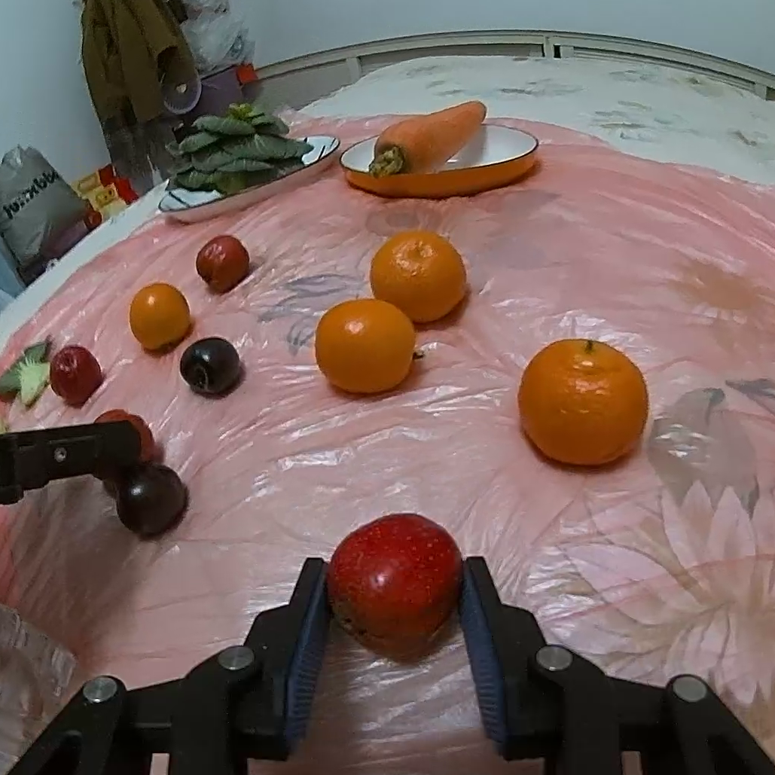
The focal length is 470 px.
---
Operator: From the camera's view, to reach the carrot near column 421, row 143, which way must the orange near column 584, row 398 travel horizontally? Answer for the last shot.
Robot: left
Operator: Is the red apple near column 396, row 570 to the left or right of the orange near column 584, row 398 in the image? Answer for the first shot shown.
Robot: left
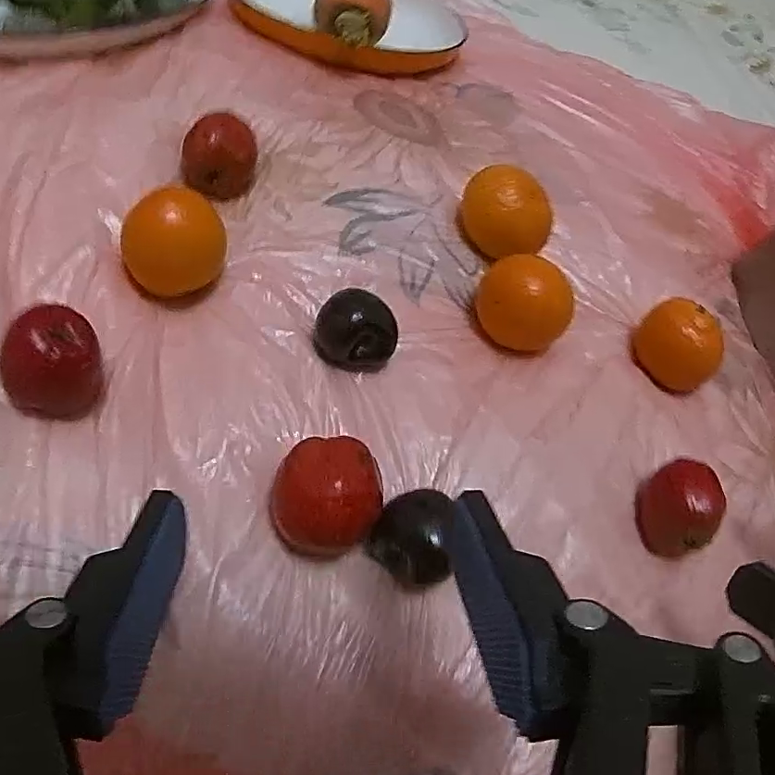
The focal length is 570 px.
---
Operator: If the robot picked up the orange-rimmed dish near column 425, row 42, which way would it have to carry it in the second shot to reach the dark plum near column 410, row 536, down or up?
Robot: down
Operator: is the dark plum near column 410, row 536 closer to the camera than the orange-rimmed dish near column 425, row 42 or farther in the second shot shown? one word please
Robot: closer
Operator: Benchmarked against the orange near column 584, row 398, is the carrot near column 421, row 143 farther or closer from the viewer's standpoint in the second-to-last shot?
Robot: farther
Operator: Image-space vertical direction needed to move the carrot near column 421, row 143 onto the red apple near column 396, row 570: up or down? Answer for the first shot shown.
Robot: down
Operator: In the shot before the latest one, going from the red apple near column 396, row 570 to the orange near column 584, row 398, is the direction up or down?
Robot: up
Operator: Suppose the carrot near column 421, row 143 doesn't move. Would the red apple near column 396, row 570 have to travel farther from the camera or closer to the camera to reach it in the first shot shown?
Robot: farther
